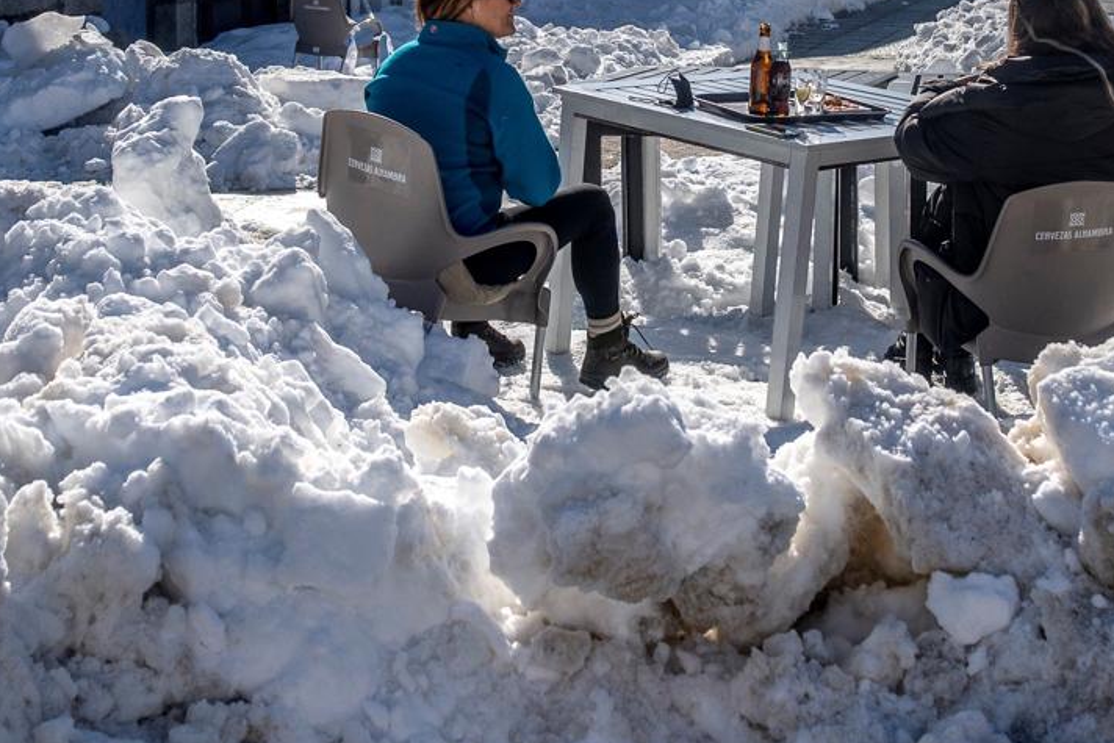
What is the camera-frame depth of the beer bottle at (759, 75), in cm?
717.6
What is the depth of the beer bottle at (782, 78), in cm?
716.4
